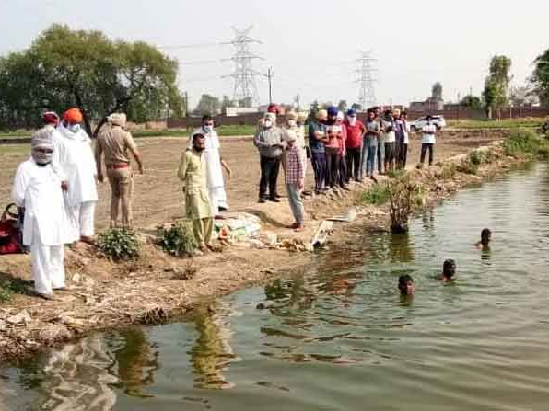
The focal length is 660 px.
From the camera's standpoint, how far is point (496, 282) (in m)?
8.38

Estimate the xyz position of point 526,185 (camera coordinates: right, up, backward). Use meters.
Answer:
(7.06, 0.57, -18.83)

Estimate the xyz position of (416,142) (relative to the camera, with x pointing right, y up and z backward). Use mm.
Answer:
(8128, 3637, -38064)

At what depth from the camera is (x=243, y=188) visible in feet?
52.6

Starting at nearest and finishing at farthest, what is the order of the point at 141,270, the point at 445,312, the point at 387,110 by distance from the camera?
the point at 445,312 < the point at 141,270 < the point at 387,110

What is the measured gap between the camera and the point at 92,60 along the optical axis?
49.7 m

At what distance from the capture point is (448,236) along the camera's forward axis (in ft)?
37.9

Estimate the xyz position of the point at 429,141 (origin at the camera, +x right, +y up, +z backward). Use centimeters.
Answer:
(453, 188, -1946)

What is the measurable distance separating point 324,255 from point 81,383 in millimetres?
5472

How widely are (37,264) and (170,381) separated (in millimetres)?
2324

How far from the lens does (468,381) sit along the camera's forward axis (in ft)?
17.7

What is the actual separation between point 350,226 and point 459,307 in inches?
204

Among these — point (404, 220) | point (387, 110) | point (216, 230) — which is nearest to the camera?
point (216, 230)

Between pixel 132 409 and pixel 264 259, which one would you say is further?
pixel 264 259

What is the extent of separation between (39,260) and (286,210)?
6.15 m

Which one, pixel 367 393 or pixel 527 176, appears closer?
pixel 367 393

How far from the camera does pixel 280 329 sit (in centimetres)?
679

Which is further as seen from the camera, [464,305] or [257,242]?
[257,242]

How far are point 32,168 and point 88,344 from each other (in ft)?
6.39

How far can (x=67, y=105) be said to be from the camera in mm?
50005

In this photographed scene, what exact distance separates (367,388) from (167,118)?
58332 mm

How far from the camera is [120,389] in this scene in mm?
5343

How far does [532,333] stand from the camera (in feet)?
21.3
